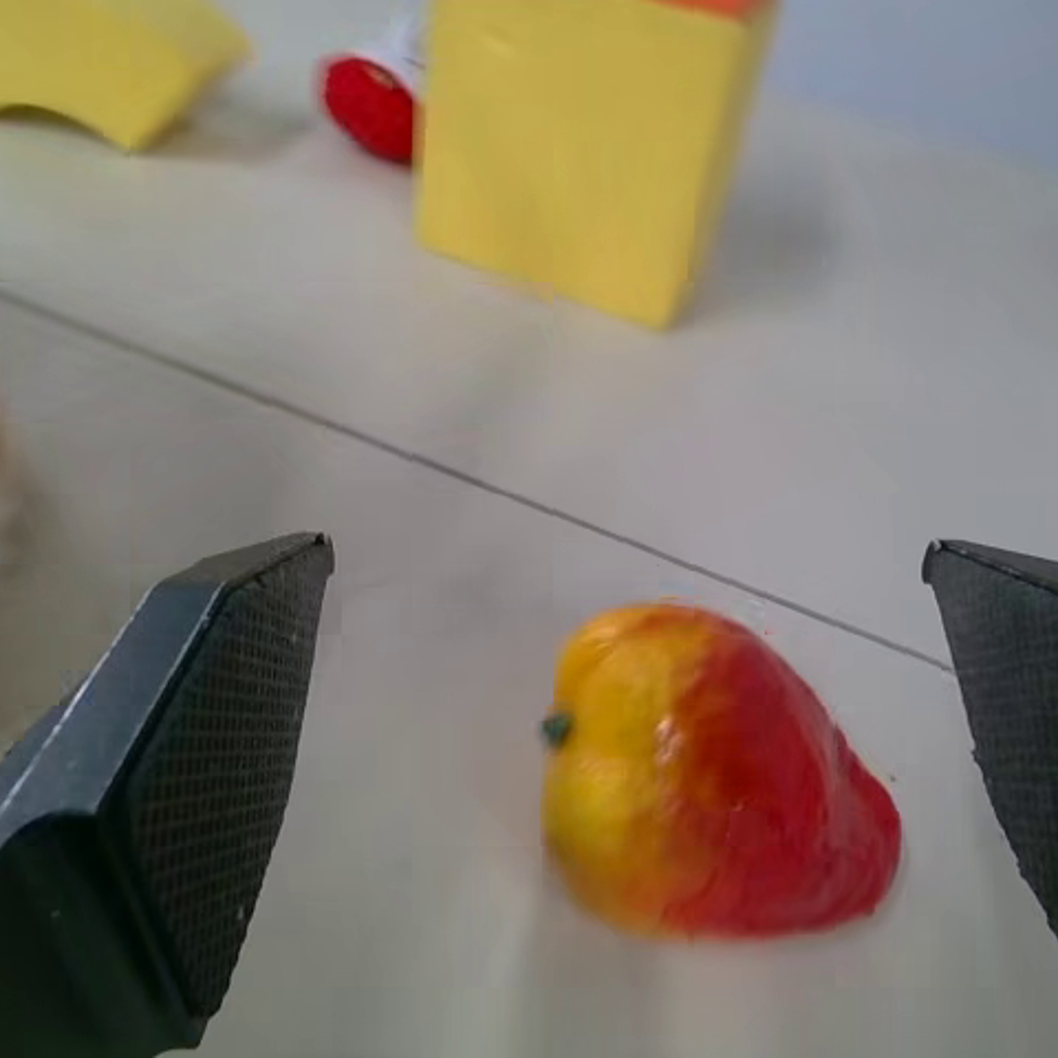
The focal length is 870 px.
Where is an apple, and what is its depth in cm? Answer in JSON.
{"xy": [713, 774], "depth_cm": 13.7}
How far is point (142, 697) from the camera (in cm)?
6.3
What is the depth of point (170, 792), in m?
0.062
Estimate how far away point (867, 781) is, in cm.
16.6
